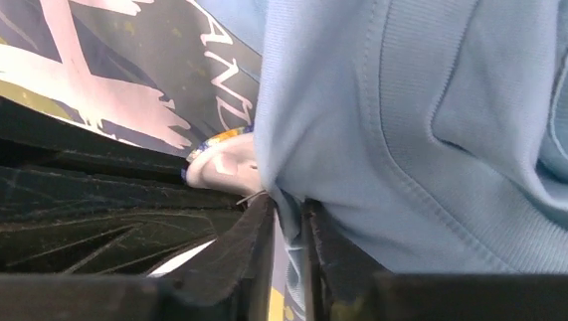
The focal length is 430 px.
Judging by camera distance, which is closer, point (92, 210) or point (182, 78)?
point (92, 210)

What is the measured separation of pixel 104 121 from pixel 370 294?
7.00 inches

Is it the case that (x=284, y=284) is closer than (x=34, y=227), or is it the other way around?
(x=34, y=227)

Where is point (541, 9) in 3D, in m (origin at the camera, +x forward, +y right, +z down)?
(0.084, 0.051, -0.030)

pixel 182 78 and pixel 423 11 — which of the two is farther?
pixel 182 78

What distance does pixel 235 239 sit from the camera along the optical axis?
0.104 meters

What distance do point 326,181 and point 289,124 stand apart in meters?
0.022

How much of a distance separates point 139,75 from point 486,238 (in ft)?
0.446

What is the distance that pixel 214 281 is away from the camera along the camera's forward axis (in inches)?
3.07

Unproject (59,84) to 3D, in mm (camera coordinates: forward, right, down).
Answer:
(196, -102, -34)

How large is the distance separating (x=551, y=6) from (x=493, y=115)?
0.080 ft

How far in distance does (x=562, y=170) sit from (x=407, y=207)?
0.039 m

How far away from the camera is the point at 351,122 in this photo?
4.50 inches

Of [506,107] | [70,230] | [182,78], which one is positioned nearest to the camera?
[506,107]

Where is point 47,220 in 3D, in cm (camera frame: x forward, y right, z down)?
(10.0, -5.5, 1.4)

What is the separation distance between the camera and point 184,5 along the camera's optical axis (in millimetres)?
148

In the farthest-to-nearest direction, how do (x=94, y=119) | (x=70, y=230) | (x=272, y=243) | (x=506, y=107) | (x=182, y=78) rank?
(x=94, y=119) > (x=182, y=78) > (x=272, y=243) > (x=70, y=230) > (x=506, y=107)

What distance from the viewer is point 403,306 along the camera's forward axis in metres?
0.033

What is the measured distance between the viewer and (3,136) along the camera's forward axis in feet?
0.342

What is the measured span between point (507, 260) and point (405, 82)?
54mm

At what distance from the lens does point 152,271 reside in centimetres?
14.5

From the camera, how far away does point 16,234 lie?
0.107m

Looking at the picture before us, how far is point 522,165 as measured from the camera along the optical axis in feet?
0.307
